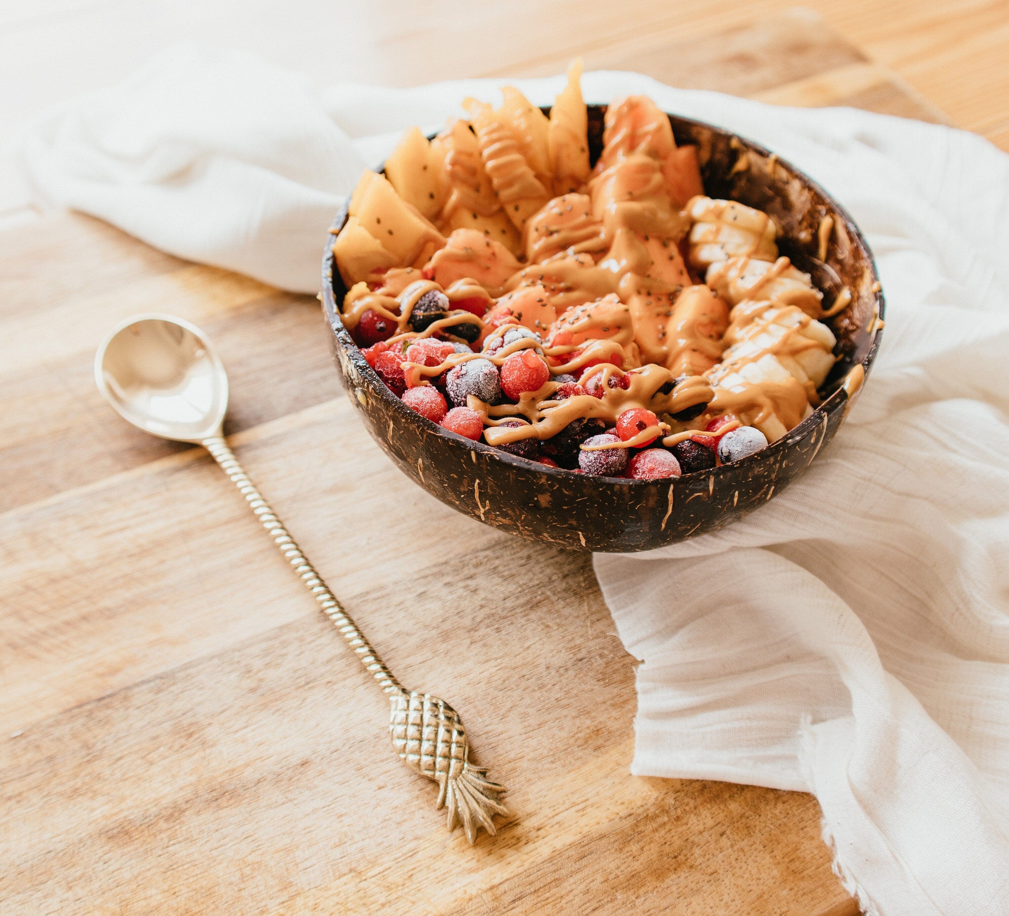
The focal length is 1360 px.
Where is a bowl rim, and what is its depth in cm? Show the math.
Pixel: (564, 474)
Edges: (350, 357), (883, 313)
Size in the image = √((883 − 350)² + (357 − 313)²) = 535 px
True size ≈ 11.8 cm
Depth = focal length × true size ÷ size in the image = 1360 × 11.8 ÷ 535 = 30.0 cm
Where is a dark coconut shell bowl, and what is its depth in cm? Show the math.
Pixel: (645, 500)
Edges: (439, 496), (871, 262)
Size in the image = √((871 − 439)² + (496 − 262)²) = 491 px
True size ≈ 10.8 cm
Depth = focal length × true size ÷ size in the image = 1360 × 10.8 ÷ 491 = 29.9 cm
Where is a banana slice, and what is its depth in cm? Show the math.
Pixel: (765, 283)
Edges: (707, 271), (822, 296)
Size in the image = √((822 − 707)² + (296 − 271)²) = 118 px
True size ≈ 2.9 cm
Depth = focal length × true size ÷ size in the image = 1360 × 2.9 ÷ 118 = 33.4 cm
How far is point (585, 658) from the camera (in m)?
0.319
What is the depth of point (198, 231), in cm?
40.2
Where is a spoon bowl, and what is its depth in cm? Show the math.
Pixel: (163, 377)
Edges: (109, 333), (220, 424)
Size in the image = √((220 − 109)² + (424 − 333)²) = 144 px
True size ≈ 3.9 cm
Depth = focal length × true size ÷ size in the image = 1360 × 3.9 ÷ 144 = 36.8 cm
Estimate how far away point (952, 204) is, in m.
0.414
